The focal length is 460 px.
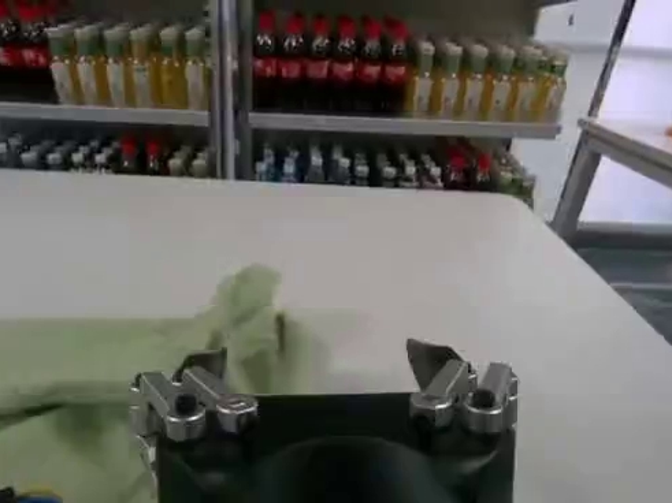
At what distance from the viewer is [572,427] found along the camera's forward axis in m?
0.29

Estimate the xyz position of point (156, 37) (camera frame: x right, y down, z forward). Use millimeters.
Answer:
(-489, -582, 1210)

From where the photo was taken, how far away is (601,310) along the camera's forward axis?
1.337 ft

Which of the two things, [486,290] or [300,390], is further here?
[486,290]

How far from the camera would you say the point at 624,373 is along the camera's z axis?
1.102 ft

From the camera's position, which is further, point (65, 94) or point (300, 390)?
point (65, 94)

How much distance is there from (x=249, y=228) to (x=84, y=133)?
1281 mm

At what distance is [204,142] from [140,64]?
1.050ft

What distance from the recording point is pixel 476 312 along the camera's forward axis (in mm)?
389

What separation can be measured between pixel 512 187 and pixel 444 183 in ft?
0.69

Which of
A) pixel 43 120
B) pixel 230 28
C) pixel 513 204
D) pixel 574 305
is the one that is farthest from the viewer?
pixel 43 120

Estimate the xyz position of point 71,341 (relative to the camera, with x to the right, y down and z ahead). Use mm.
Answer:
(-190, 64, 312)

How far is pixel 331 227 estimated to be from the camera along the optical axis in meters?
0.51

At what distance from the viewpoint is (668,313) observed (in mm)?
1273

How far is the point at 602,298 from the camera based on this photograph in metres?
0.42

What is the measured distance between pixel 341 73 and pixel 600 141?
666 millimetres

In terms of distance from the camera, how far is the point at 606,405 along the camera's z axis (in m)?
0.31

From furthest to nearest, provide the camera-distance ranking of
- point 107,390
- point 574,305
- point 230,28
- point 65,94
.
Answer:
point 65,94
point 230,28
point 574,305
point 107,390

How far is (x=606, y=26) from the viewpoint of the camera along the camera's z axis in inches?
67.08

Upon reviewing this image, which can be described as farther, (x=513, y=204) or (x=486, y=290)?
(x=513, y=204)

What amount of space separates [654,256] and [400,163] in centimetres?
158.1

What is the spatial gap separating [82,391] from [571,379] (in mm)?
326

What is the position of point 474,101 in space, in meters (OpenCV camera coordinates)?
(0.380, -0.414, 1.285)
